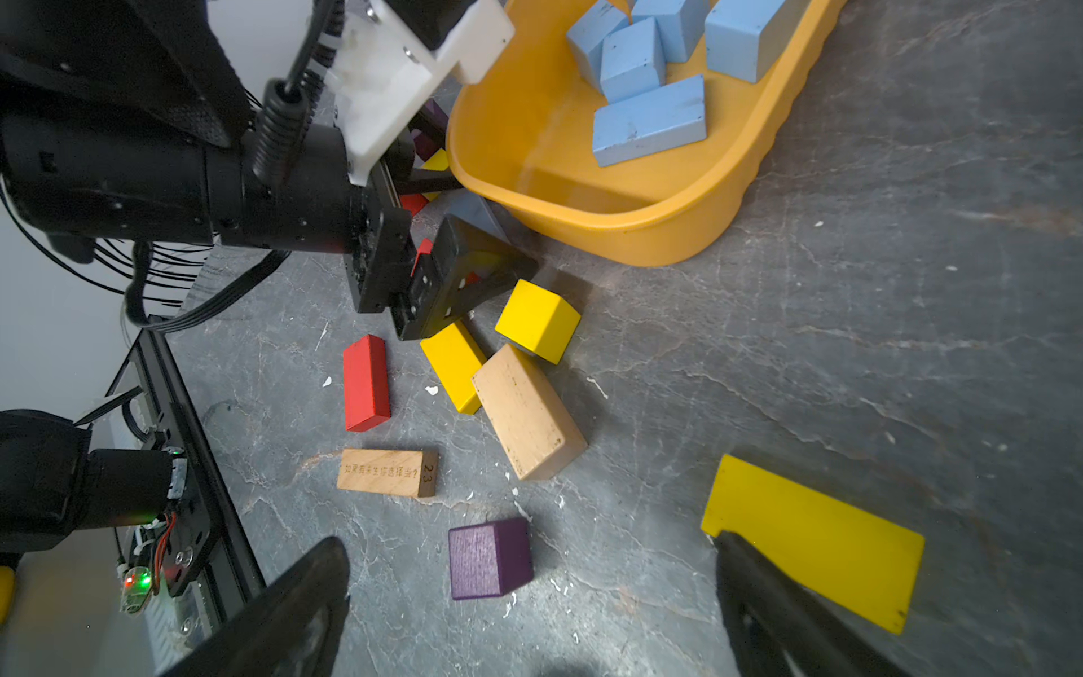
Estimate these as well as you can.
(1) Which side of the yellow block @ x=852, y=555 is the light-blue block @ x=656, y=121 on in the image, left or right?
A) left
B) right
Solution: A) left
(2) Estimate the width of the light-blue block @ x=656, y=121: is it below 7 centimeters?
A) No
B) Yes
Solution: B) Yes
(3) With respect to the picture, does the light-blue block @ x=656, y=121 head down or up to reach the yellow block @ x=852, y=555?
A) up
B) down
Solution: B) down
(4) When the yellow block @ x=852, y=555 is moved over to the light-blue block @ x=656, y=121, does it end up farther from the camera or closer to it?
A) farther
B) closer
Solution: A) farther
